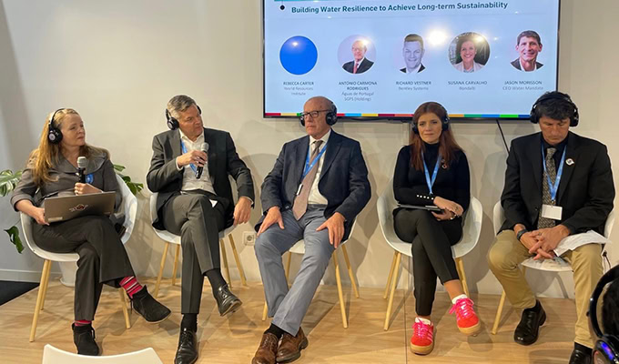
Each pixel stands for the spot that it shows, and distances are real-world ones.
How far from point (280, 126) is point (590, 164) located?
1.96m

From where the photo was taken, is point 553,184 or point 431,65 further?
point 431,65

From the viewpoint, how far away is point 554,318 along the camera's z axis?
291cm

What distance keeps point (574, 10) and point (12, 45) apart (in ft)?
13.1

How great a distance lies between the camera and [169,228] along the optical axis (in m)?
2.91

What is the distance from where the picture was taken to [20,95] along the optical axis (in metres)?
3.65

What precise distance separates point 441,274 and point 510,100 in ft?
4.49

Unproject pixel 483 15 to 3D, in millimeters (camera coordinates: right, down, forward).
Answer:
(1131, -1078, 3086)

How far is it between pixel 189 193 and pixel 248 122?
76 centimetres

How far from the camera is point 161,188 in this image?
3.00 m

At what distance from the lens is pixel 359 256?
3.47m

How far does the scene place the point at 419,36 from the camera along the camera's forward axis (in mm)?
3178

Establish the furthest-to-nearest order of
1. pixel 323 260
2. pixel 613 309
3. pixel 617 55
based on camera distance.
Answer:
pixel 617 55 > pixel 323 260 > pixel 613 309

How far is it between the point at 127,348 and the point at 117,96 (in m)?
1.91

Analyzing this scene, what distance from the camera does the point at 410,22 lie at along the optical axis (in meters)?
3.18

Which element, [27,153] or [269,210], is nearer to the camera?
[269,210]

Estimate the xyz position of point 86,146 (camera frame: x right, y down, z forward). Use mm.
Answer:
(-1372, -221, 2920)

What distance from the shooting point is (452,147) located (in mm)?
2855

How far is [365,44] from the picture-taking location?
3.24 meters

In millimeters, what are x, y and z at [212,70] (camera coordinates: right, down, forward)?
(-705, -811, 3459)

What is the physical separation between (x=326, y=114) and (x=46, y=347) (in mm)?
2093

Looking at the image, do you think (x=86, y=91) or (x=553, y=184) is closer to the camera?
(x=553, y=184)

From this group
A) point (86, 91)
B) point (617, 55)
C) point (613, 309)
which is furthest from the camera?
point (86, 91)
